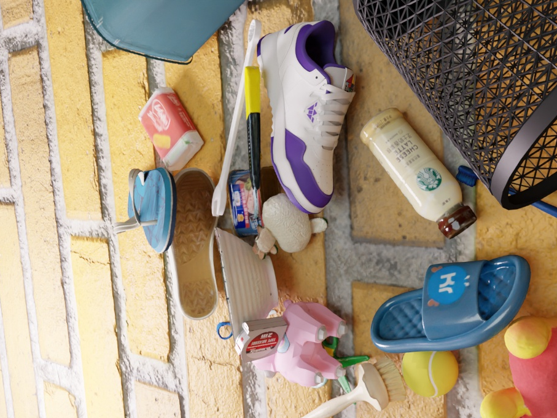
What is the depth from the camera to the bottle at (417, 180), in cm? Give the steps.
Edges: (373, 117), (465, 229)
Real span parallel to the image plane ≈ 16.7 cm
Apparent span = √((465 - 373)² + (229 - 117)²) = 145 px
Focal length ≈ 560 px
Distance = focal length · real span / apparent span = 560 · 16.7 / 145 = 64.5 cm
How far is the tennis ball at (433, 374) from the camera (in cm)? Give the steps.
Edges: (401, 373), (458, 373)
Real span parallel to the image plane ≈ 6.7 cm
Apparent span = 458 - 401 = 57 px
Distance = focal length · real span / apparent span = 560 · 6.7 / 57 = 65.8 cm
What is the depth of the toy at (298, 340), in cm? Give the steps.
Edges: (252, 363), (340, 363)
Real span parallel to the image plane ≈ 12.2 cm
Apparent span = 340 - 252 = 88 px
Distance = focal length · real span / apparent span = 560 · 12.2 / 88 = 77.6 cm
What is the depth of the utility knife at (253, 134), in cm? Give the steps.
Edges: (251, 66), (257, 218)
Real span parallel to the image plane ≈ 19.8 cm
Apparent span = √((257 - 251)² + (218 - 66)²) = 152 px
Distance = focal length · real span / apparent span = 560 · 19.8 / 152 = 72.9 cm
